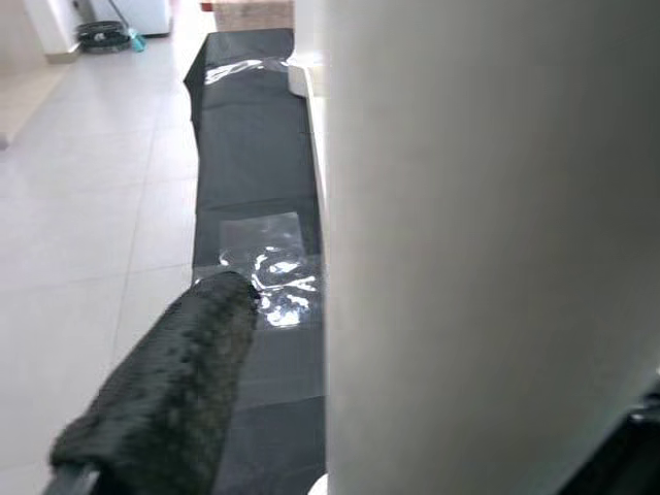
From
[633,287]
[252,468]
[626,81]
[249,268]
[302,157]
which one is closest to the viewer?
[626,81]

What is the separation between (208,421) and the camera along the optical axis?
68 mm

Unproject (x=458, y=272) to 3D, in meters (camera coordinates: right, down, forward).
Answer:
(0.017, 0.003, 0.057)

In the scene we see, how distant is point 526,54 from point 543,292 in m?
0.032

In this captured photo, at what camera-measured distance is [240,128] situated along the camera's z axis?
1.474 ft

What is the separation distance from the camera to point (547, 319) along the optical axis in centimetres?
5.6

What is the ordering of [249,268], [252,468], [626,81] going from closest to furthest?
1. [626,81]
2. [252,468]
3. [249,268]

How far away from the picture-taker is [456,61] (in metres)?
0.038

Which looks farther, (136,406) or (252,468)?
(252,468)

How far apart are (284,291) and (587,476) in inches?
8.53

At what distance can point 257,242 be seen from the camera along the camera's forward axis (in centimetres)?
31.0

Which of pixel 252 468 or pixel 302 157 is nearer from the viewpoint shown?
pixel 252 468

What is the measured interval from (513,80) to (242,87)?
54.9 cm

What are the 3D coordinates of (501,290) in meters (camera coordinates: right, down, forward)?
(0.022, 0.005, 0.056)

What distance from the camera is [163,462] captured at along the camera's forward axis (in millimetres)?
61

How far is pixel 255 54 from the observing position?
628mm

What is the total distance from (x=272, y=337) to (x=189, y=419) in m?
0.183

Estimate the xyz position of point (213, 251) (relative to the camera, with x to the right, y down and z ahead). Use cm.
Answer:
(-8.7, 0.1, 30.8)

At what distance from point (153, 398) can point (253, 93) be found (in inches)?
20.07

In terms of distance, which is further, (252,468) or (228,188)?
(228,188)

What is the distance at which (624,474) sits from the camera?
6.5 cm

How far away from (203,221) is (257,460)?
0.664 feet

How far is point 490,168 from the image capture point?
0.123ft
